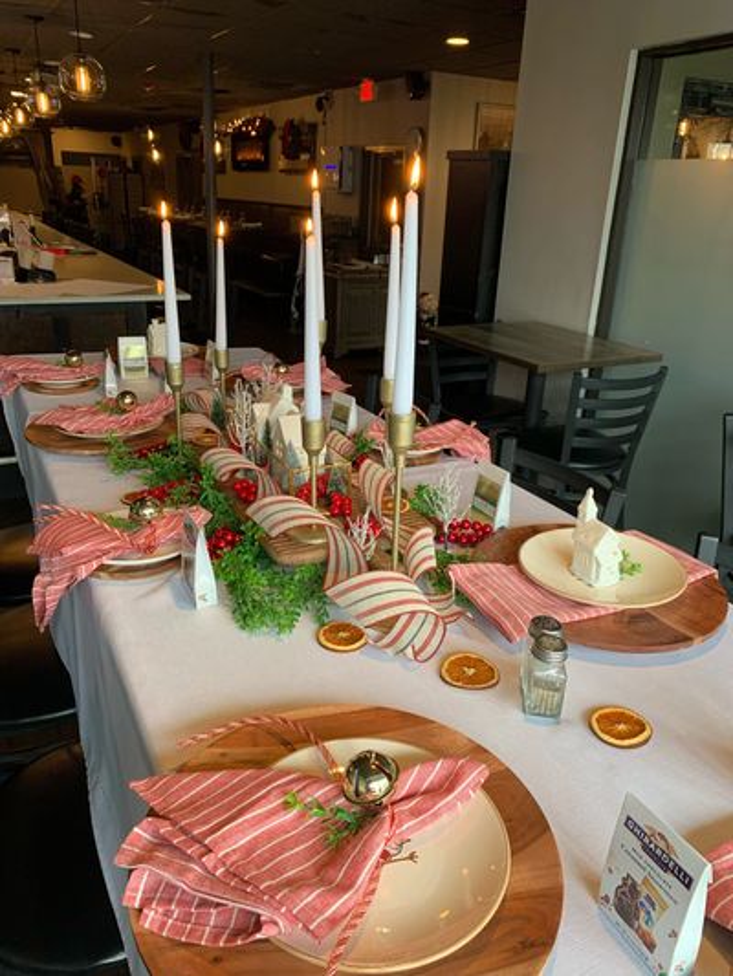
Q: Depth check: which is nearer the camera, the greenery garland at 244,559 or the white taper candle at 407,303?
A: the white taper candle
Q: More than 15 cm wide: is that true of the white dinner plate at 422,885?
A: yep
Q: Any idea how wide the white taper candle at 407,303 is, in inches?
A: 0.7 in
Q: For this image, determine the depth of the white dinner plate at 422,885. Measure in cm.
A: 87.0 cm
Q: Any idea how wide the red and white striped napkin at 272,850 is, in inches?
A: 7.0 in
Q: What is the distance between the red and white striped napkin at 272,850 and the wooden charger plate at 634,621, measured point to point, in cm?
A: 56.7 cm
